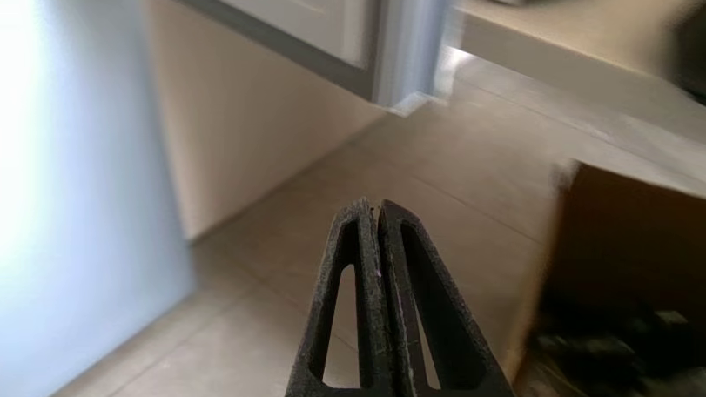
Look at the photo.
**I want the one farther from the camera, the surface at 628,322 or the surface at 41,378.**
The surface at 628,322.

**Does the camera see the open cardboard box seen at 675,355 from a shorter distance than the surface at 291,75? (Y/N)**
Y.

**depth from camera for the surface at 245,164
Give it in m.**
1.36m.

**The surface at 318,179 and the surface at 190,127: which one is nearer to the camera?**
The surface at 190,127.

**What's the range from the camera to the surface at 269,135 in m?**
1.38m.

